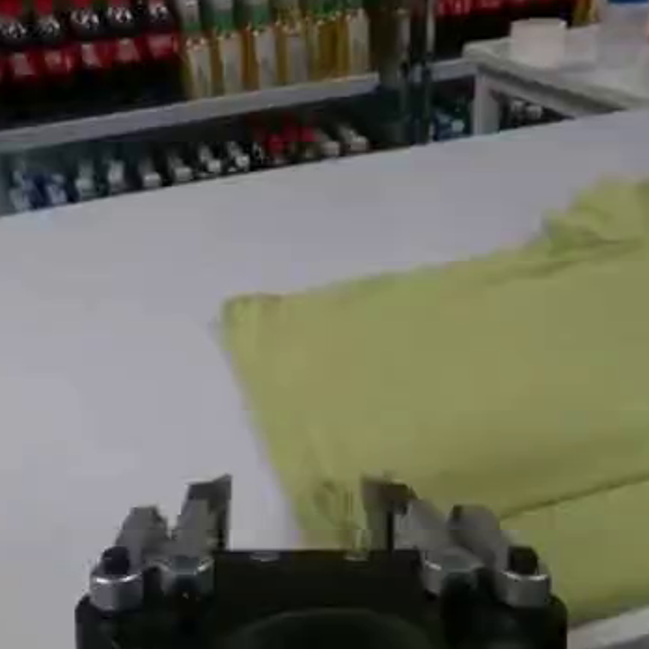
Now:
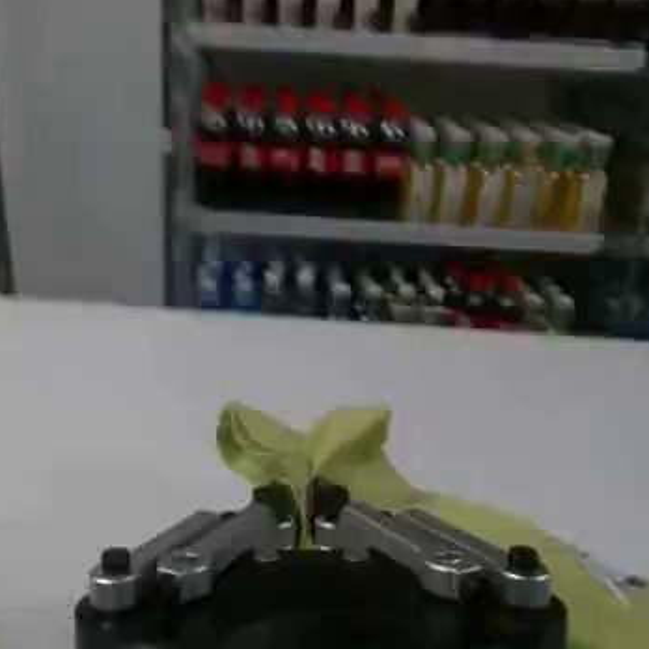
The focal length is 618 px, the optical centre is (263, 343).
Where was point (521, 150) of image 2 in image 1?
[283, 4]
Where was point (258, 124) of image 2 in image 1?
[19, 28]
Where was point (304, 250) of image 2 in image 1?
[111, 151]
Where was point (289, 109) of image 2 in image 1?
[47, 6]
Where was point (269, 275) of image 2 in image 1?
[80, 182]
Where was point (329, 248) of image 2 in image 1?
[133, 144]
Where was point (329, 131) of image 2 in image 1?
[92, 21]
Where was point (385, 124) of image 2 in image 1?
[146, 2]
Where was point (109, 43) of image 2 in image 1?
out of view
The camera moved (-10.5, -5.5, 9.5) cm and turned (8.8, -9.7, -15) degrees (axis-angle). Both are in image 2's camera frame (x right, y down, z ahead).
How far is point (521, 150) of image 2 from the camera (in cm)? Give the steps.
Match in image 1: (283, 4)
Lens distortion: small
Corrected for the turn = (283, 4) rotated by (-8.8, 9.7, 15) degrees = (456, 139)
Shift in x = 456 - 521 = -65 px
Pixels from centre = 456 - 263 = 193 px
Depth = (focal length × move right - pixels from centre × move ahead) / shift = (618 × (-10.5) - 193 × 9.5) / (-65) = (-6489 - 1833.5) / (-65) = -8322.5 / (-65) = 128.0 cm
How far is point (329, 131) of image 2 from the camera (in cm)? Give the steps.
Match in image 1: (92, 21)
Lens distortion: small
Corrected for the turn = (92, 21) rotated by (-8.8, 9.7, 15) degrees = (276, 121)
Shift in x = 276 - 329 = -53 px
Pixels from centre = 276 - 263 = 13 px
Depth = (focal length × move right - pixels from centre × move ahead) / shift = (618 × (-10.5) - 13 × 9.5) / (-53) = (-6489 - 123.5) / (-53) = -6612.5 / (-53) = 124.8 cm
